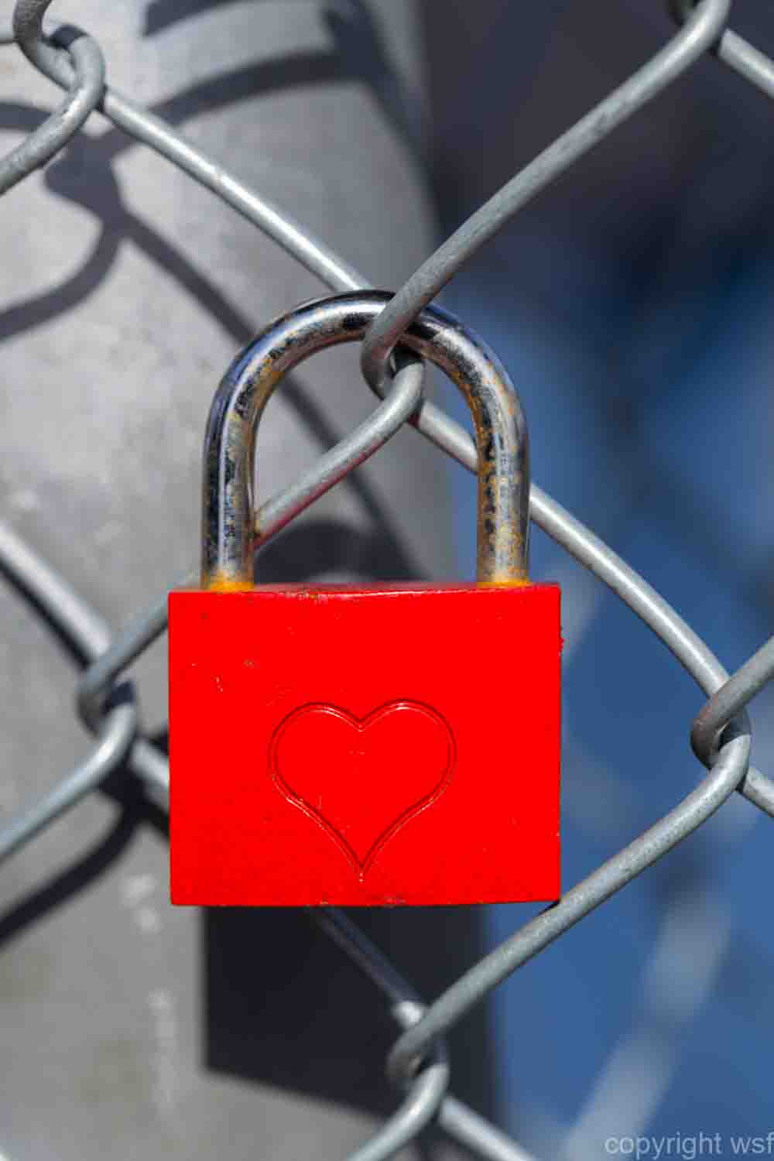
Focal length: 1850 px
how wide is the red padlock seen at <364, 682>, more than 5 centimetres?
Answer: No
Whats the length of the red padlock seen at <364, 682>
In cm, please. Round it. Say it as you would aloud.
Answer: Six centimetres
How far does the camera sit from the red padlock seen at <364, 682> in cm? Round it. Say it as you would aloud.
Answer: Nineteen centimetres
